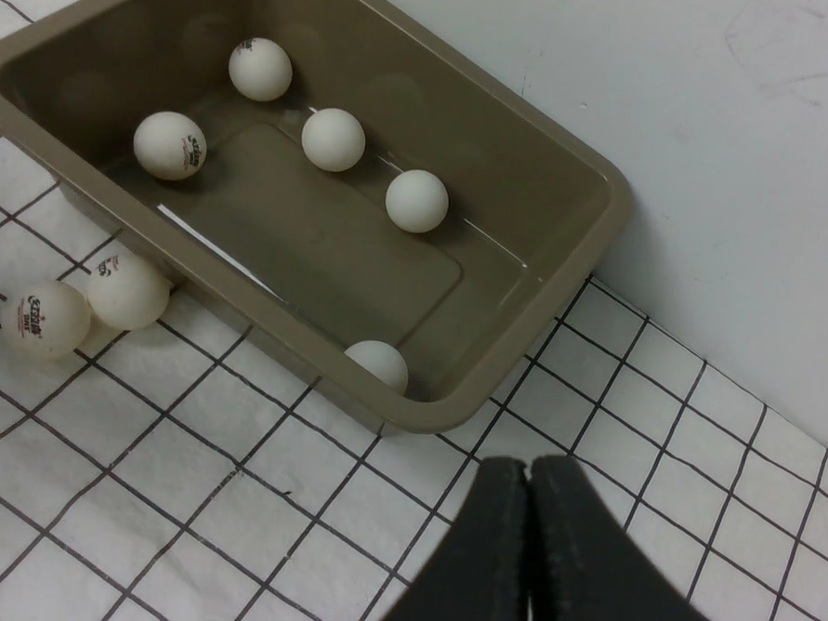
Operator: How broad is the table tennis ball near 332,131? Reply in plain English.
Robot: The estimated width of the table tennis ball near 332,131 is 0.040 m.
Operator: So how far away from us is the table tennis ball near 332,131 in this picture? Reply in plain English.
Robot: Relative to the camera, the table tennis ball near 332,131 sits at a depth of 0.536 m.
